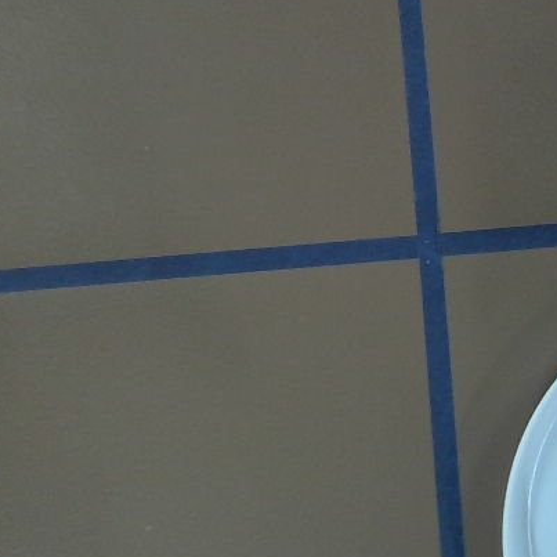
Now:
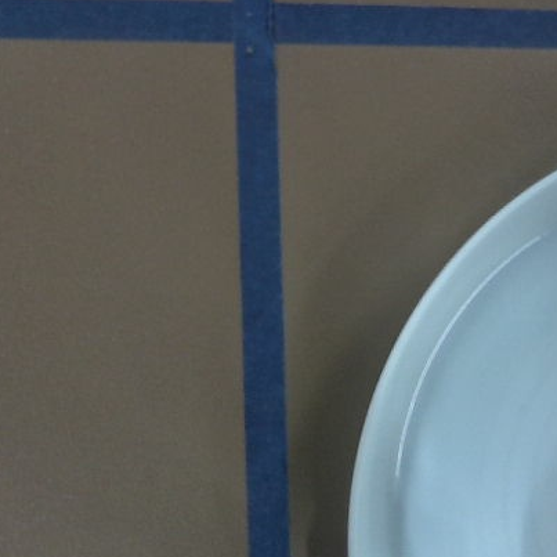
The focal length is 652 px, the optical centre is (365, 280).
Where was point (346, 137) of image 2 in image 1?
[485, 307]
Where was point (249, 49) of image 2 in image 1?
[427, 261]
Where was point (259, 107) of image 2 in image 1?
[434, 293]
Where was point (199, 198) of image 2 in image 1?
[403, 348]
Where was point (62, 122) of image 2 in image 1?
[328, 310]
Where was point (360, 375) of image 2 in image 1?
[502, 448]
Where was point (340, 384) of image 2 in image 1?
[491, 454]
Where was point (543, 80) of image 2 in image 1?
out of view
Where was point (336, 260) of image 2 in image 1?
[484, 380]
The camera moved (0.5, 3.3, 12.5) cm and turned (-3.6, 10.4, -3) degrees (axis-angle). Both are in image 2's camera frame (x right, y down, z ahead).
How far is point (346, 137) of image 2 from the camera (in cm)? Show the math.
Same point in image 1: (485, 307)
Lens distortion: small
With the camera's turn undone = (485, 307) rotated by (3.6, -10.4, 3) degrees = (365, 269)
Disparity in y = 269 - 137 = 132 px
Pixels from centre = 269 - 280 = -11 px
Depth = (focal length * move down - pixels from centre * move ahead) / disparity = (652 * 3.3 - (-11) * 12.5) / 132 = (2151.6 - (-137.5)) / 132 = 2289.1 / 132 = 17.3 cm
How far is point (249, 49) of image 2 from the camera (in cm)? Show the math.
Same point in image 1: (427, 261)
Lens distortion: small
With the camera's turn undone = (427, 261) rotated by (3.6, -10.4, 3) degrees = (310, 220)
Disparity in y = 220 - 49 = 171 px
Pixels from centre = 220 - 280 = -60 px
Depth = (focal length * move down - pixels from centre * move ahead) / disparity = (652 * 3.3 - (-60) * 12.5) / 171 = (2151.6 - (-750)) / 171 = 2901.6 / 171 = 17.0 cm
